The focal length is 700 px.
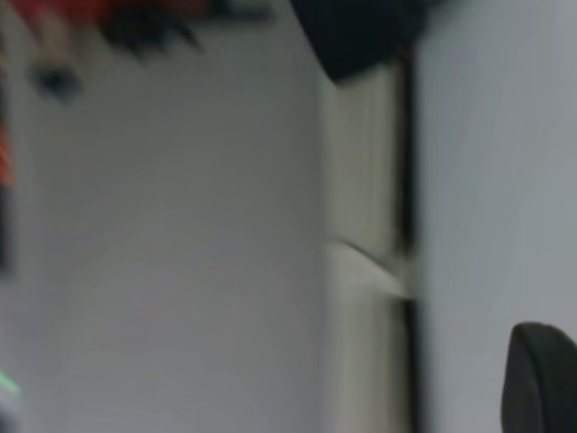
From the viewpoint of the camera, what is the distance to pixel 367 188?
1.212 m

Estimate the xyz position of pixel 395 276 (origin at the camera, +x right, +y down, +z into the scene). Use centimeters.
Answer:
(18.0, 10.2, 118.0)

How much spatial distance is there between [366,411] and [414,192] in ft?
1.247

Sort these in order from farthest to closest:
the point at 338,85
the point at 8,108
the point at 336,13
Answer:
1. the point at 8,108
2. the point at 338,85
3. the point at 336,13

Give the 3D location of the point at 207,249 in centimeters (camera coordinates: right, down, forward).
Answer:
(-15.8, 6.5, 139.4)

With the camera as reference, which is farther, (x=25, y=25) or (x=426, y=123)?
(x=25, y=25)

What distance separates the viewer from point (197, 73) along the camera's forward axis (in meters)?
1.421

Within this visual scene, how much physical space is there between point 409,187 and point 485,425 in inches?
15.99

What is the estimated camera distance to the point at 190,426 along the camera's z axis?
1371mm

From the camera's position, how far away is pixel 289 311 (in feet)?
4.545

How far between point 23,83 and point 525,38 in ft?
3.353

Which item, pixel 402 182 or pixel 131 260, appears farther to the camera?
pixel 131 260

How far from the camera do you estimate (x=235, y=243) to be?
139.4 centimetres

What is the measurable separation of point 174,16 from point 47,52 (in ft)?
0.823

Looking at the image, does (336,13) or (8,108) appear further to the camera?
(8,108)

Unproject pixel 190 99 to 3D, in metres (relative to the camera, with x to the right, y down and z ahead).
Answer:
(-0.195, -0.234, 1.416)

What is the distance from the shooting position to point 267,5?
4.681 ft

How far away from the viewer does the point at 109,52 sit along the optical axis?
4.663 ft

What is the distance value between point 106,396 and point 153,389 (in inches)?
3.51

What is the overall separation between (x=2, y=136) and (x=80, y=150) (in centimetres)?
15.0

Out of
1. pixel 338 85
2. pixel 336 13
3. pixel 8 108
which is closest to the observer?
pixel 336 13

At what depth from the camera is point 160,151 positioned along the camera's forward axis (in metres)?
1.408

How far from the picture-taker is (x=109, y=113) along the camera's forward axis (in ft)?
4.635
